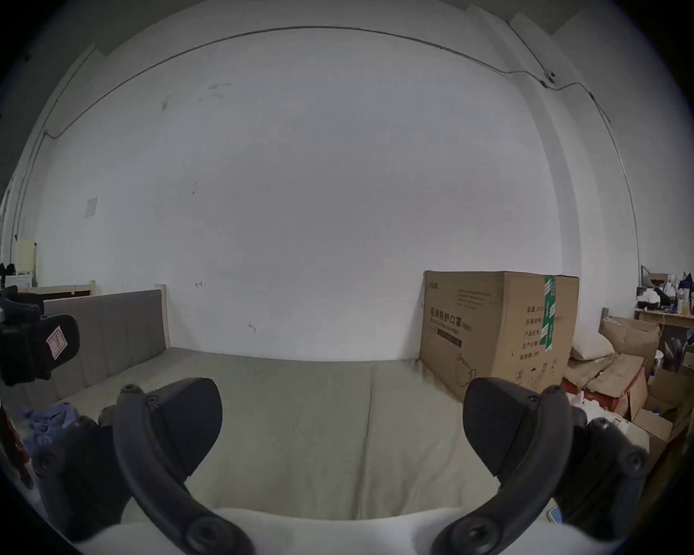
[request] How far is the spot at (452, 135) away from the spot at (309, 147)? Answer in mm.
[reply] 957 mm
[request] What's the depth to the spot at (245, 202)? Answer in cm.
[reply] 107.6 cm
